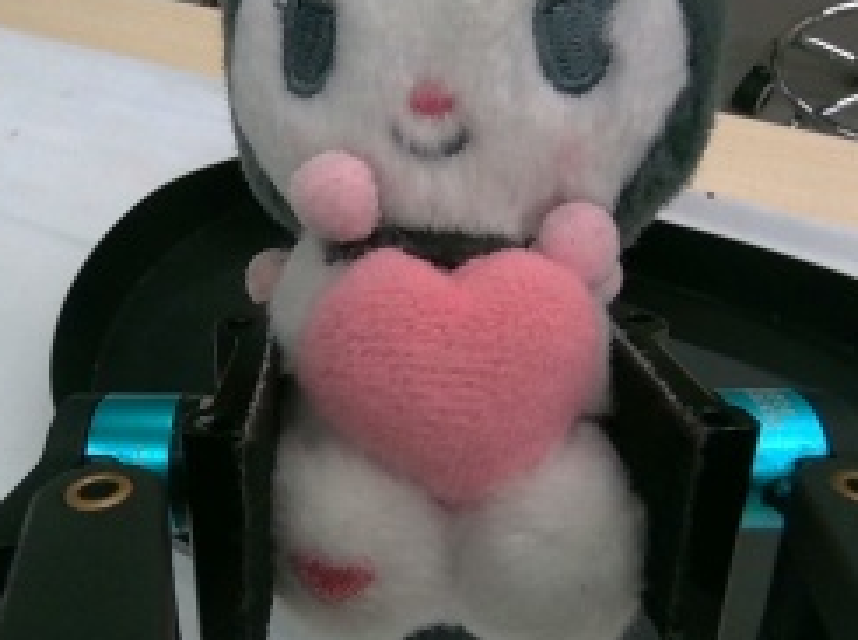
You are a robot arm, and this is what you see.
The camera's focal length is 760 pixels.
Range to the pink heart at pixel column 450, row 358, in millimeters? Approx. 75 mm.
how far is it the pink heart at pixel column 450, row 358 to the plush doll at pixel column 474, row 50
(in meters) Approx. 0.031 m.
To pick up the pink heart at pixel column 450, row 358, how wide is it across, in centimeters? Approx. 2.8 cm.
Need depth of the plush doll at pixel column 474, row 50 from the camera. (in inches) Approx. 3.0 in.
